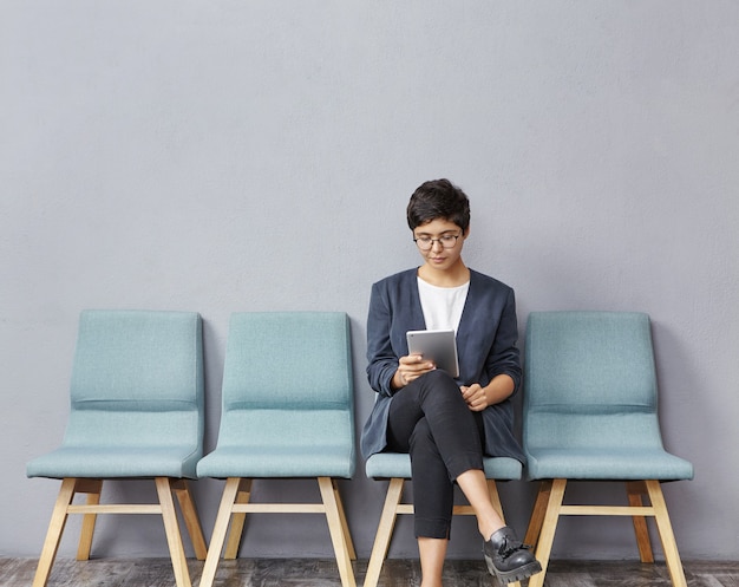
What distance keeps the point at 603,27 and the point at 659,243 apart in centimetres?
79

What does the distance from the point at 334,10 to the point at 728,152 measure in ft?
4.86

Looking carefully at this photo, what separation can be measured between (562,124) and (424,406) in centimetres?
125

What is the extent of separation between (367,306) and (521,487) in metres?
0.84

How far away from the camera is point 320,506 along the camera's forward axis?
9.10 feet

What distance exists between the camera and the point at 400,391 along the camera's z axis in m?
2.62

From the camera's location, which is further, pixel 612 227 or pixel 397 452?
pixel 612 227

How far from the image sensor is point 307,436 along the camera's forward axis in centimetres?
304

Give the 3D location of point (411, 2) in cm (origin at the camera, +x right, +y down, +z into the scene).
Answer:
(15, -103, 317)

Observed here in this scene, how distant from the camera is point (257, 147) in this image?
319cm

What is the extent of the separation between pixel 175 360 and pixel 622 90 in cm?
184

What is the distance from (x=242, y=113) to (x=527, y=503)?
171 centimetres

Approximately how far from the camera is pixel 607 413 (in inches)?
120

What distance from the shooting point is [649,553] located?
121 inches

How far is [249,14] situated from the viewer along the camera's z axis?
3193mm

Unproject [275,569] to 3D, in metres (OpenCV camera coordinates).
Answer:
(-0.32, 0.93, 3.00)

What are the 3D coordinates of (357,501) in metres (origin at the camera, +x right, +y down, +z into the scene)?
(-0.04, 0.74, 3.17)

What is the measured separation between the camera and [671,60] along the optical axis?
315cm

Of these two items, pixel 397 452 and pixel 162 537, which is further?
pixel 162 537

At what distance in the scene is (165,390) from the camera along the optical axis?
3.09m
